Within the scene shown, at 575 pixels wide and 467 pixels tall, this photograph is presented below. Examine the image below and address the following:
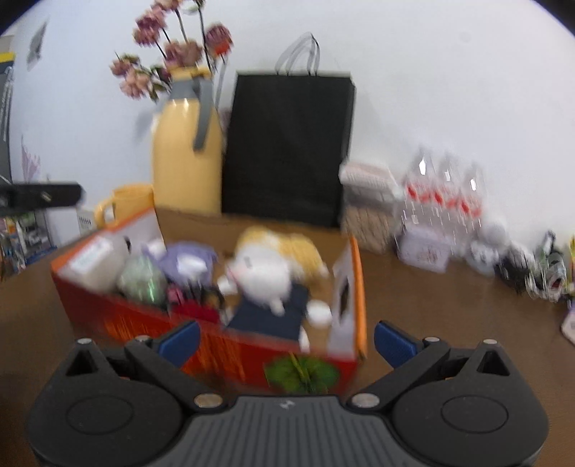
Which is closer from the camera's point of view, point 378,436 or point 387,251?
point 378,436

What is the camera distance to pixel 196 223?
401 millimetres

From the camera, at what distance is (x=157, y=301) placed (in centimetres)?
27.3

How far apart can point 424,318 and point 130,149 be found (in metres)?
0.967

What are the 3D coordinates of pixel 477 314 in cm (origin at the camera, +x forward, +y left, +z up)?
(34.6, -30.3, -8.8)

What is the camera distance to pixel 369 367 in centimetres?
25.1

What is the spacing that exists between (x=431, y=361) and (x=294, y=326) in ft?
0.585

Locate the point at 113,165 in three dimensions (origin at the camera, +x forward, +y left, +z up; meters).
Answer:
(0.808, 0.666, 0.355)

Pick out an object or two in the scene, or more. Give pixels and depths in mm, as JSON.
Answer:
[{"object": "orange box", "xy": [222, 350], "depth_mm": 188}, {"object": "plush toy", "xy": [268, 272], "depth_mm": 238}]

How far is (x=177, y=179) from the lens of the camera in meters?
0.431

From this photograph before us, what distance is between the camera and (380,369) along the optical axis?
0.248 metres

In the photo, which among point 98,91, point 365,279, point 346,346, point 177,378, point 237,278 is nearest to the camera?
point 177,378

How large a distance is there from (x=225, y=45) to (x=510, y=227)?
720 mm

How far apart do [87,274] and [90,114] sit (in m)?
1.019

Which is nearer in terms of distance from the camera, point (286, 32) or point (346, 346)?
point (346, 346)

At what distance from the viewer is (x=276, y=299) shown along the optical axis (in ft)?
0.795

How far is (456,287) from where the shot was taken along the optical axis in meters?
0.412

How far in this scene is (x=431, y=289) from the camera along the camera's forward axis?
0.400 meters
